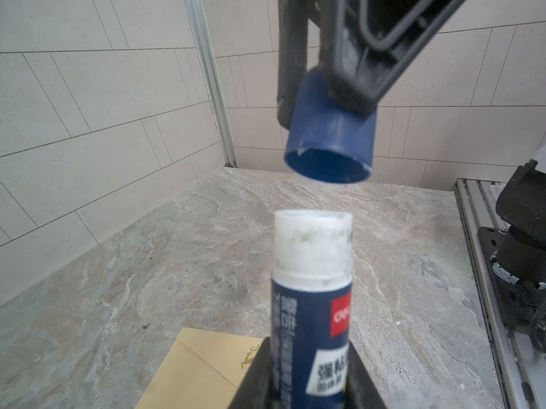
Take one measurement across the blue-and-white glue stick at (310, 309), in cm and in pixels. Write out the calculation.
True size: about 2.3 cm
Edges: (272, 308), (350, 311)
Size in the image = sqrt((350 - 272)^2 + (311 - 308)^2) = 78 px
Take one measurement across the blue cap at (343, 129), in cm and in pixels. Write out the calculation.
True size: about 2.5 cm
Edges: (291, 119), (374, 136)
Size in the image = sqrt((374 - 291)^2 + (136 - 119)^2) = 85 px
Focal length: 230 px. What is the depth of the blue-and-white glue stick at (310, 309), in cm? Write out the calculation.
Depth = focal length * true size / size in the image = 230 * 2.3 / 78 = 6.8 cm
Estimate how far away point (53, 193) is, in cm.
44.9
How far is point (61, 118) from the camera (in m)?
0.442
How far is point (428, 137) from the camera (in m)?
0.578
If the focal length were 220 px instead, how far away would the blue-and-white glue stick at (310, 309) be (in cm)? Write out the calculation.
Depth = focal length * true size / size in the image = 220 * 2.3 / 78 = 6.5 cm
